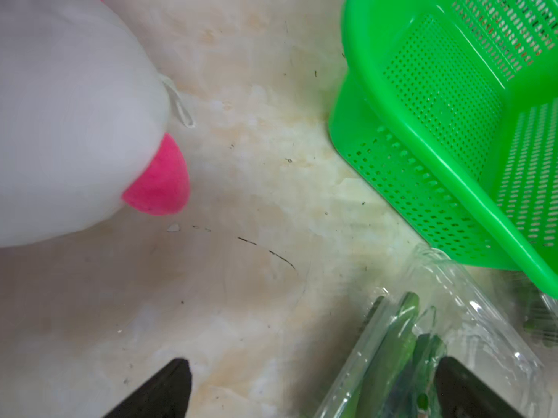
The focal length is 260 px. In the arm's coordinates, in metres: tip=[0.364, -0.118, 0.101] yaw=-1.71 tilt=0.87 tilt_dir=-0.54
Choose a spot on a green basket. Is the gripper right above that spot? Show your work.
Green basket: pixel (471, 116)
Spot straight below the gripper: (255, 345)
Gap right in the image: about 0.263 m
Gap up in the image: about 0.248 m
Image right, in the arm's axes = (cos(yaw), sin(yaw)) = (cos(-1.71), sin(-1.71)) = (-0.139, -0.990)
Image up, in the arm's axes = (-sin(yaw), cos(yaw)) = (0.990, -0.139)
Move = gap right * image right + gap up * image up = 0.263 * (-0.139, -0.990) + 0.248 * (0.990, -0.139) = (0.209, -0.295) m
Target = tip + move = (0.364, -0.118) + (0.209, -0.295) = (0.573, -0.413) m
Length of the move = sqrt(0.209^2 + (-0.295)^2) = 0.362 m
Lined up (within 0.02 m)? 0.362 >= 0.02, so no
